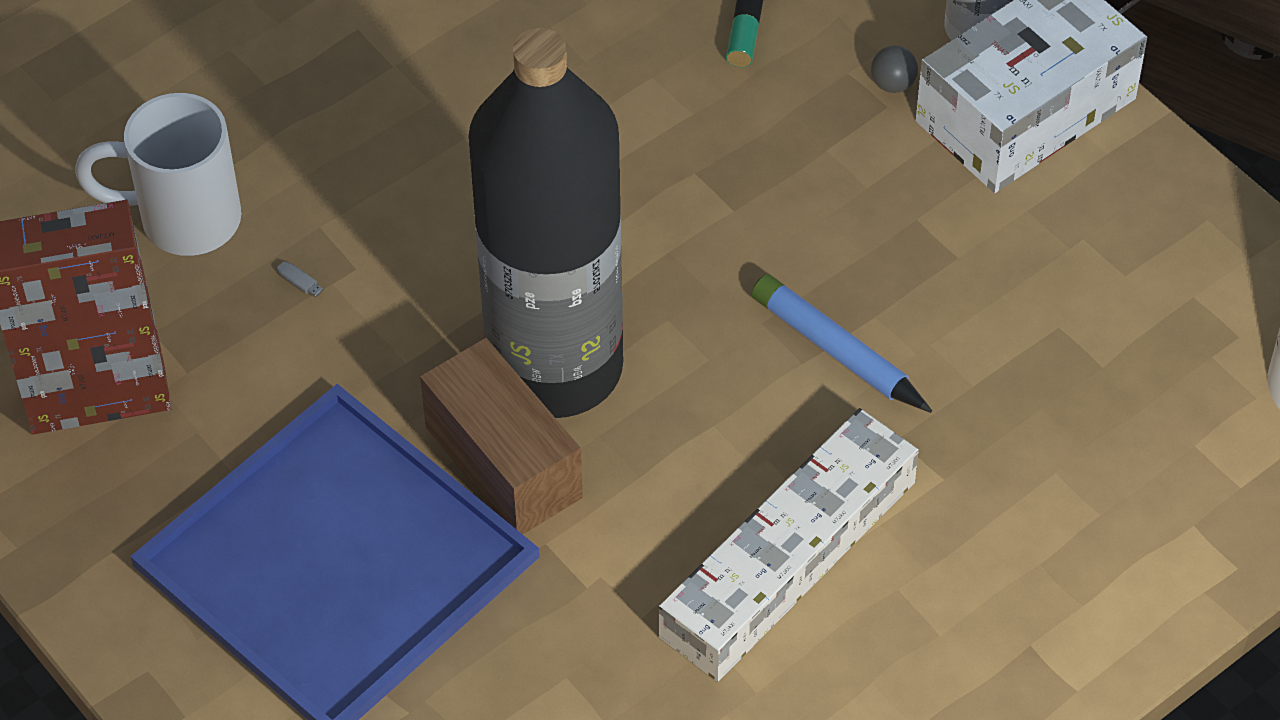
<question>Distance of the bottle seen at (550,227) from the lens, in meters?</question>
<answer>approximately 1.90 m</answer>
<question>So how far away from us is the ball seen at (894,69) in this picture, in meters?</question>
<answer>approximately 2.19 m</answer>
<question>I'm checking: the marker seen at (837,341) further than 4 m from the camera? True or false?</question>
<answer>false</answer>
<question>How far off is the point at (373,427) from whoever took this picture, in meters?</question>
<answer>approximately 2.05 m</answer>
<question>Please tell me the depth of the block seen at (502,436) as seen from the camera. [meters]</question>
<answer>approximately 1.99 m</answer>
